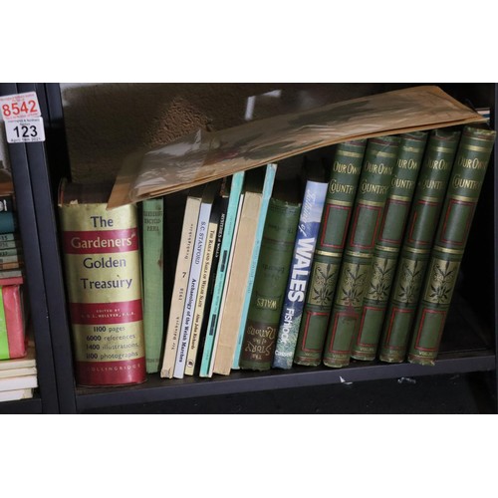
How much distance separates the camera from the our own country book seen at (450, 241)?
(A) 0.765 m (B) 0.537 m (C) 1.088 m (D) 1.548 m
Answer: C
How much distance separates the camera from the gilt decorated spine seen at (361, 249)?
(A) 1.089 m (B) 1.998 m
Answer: A
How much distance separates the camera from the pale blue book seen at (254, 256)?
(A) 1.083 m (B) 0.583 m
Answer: A
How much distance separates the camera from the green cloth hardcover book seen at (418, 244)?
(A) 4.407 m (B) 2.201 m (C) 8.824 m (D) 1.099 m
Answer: D
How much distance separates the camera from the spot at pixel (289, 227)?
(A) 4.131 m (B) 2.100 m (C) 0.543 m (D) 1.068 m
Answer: D
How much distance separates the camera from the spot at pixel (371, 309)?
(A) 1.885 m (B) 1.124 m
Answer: B
